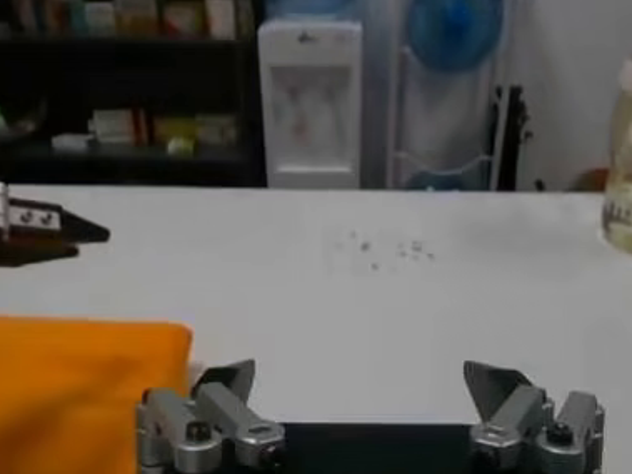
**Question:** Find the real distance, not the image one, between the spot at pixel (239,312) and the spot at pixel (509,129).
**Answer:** 63.3 inches.

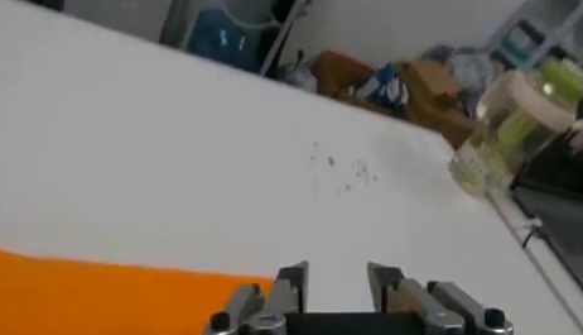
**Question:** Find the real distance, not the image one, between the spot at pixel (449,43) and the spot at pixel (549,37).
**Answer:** 19.7 inches.

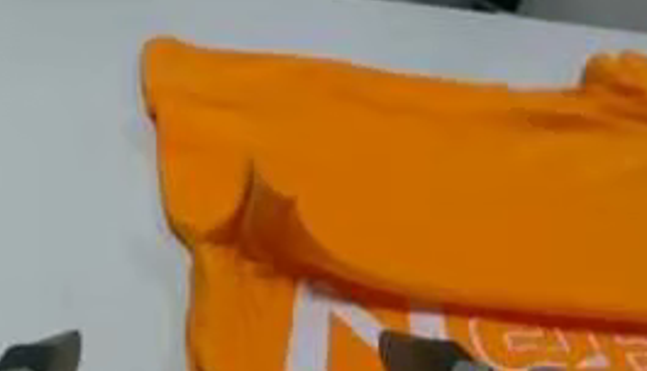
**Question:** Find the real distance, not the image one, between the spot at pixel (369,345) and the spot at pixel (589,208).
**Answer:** 7.2 inches.

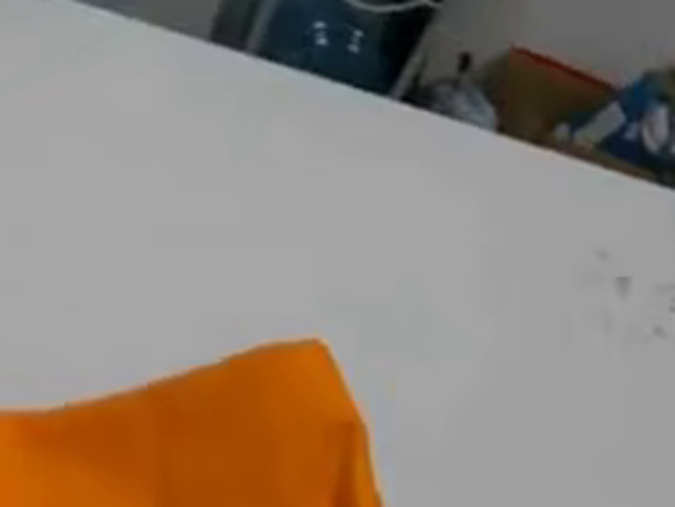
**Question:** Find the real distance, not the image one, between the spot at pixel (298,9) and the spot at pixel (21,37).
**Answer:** 52.9 inches.

